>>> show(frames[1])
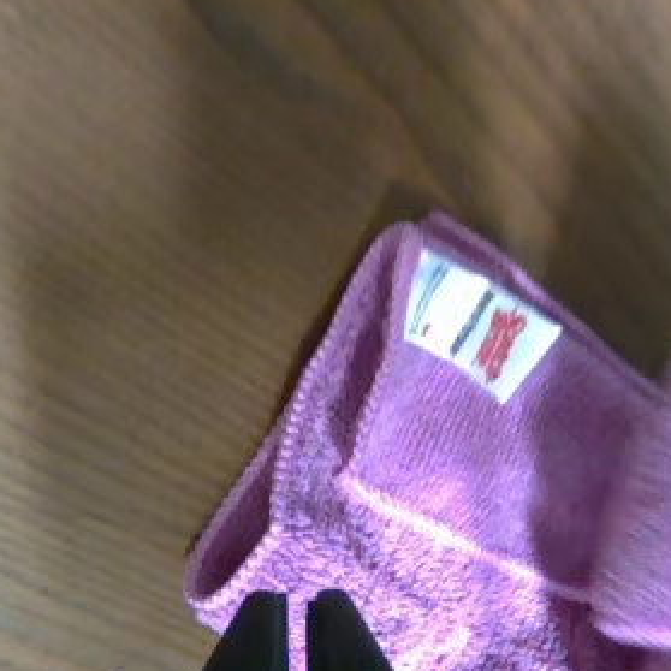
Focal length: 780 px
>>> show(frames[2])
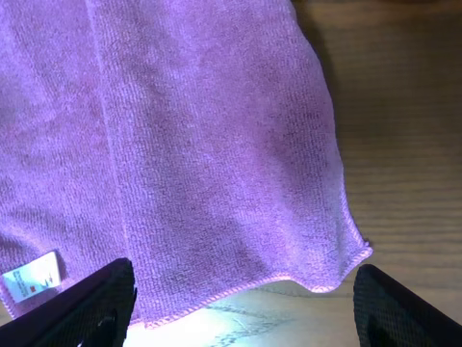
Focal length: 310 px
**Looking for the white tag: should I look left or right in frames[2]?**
left

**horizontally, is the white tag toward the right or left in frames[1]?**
right

